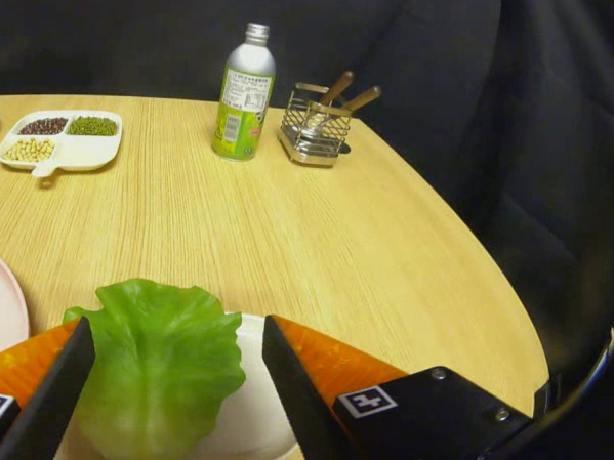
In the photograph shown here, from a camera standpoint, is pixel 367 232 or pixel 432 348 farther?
pixel 367 232

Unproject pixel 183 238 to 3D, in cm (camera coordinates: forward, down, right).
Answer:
(29.8, 1.0, -11.3)

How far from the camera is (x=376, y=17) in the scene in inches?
24.04

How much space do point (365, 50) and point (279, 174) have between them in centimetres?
47.6

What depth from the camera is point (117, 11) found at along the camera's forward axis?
427 mm

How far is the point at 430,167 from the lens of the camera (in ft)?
3.260

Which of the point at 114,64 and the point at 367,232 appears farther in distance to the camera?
the point at 114,64

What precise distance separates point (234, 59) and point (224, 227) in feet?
0.758

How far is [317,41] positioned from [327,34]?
1.25 inches

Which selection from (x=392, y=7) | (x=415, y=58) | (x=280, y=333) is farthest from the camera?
(x=415, y=58)

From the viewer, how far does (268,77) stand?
0.367 meters

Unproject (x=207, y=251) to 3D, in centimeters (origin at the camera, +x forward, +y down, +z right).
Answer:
(29.6, 2.3, -8.9)

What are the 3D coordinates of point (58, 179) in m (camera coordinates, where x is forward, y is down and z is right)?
(0.291, -0.060, -0.269)

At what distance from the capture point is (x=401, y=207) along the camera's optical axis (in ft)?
1.538

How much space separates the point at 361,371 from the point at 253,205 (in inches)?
11.29

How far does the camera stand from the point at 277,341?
137 mm

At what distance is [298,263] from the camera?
0.323 m

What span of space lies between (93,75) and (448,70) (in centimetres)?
88.6

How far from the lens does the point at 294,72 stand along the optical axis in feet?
2.151

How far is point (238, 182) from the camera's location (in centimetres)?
39.7

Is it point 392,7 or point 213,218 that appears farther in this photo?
point 392,7

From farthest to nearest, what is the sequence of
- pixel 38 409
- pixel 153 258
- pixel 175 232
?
1. pixel 175 232
2. pixel 153 258
3. pixel 38 409

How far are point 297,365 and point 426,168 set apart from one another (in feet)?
3.266
